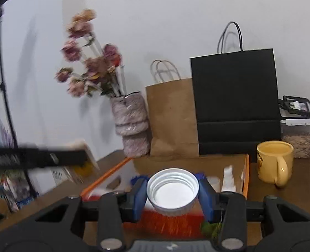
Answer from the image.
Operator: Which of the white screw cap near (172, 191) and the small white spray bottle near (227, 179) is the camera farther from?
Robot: small white spray bottle
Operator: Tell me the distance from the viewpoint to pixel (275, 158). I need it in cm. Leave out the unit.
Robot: 40.3
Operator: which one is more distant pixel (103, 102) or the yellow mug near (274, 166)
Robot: pixel (103, 102)
